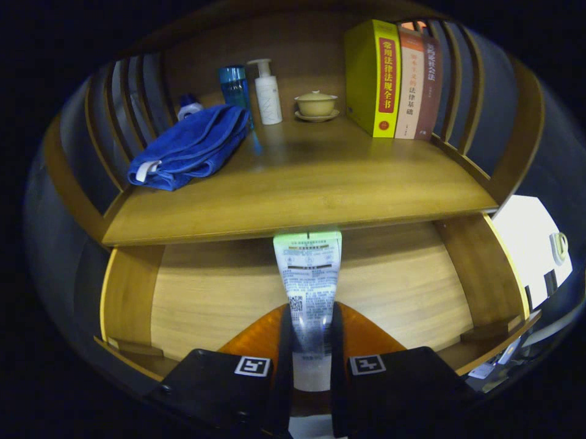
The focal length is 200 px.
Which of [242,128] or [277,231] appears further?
[242,128]

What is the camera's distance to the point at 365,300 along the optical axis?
26.0 centimetres

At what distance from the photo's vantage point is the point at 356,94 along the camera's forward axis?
292mm

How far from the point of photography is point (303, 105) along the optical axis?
1.058ft

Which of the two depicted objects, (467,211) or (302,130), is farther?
(302,130)

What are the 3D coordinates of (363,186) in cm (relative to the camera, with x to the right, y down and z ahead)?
(7.4, -4.1, 20.0)

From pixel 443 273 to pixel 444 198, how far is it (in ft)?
0.598

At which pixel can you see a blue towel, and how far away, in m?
(189, 149), 0.224 m

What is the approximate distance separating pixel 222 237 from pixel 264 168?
120mm

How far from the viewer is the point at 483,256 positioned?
0.182 m

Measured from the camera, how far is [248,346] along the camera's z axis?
0.073 m

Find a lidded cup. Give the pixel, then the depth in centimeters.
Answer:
(316, 105), 31.4 centimeters

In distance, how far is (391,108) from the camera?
236 mm

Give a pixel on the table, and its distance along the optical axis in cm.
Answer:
(308, 194), 20.0 cm

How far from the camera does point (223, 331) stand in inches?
9.70

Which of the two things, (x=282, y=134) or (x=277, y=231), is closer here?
(x=277, y=231)

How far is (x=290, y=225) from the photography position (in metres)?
0.174

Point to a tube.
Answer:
[308,280]

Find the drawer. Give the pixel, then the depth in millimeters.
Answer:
[210,292], 296 millimeters

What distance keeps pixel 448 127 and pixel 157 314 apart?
630mm

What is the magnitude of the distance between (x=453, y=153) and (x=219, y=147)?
0.348 meters

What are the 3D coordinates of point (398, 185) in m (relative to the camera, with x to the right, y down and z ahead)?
(0.116, -0.045, 0.197)
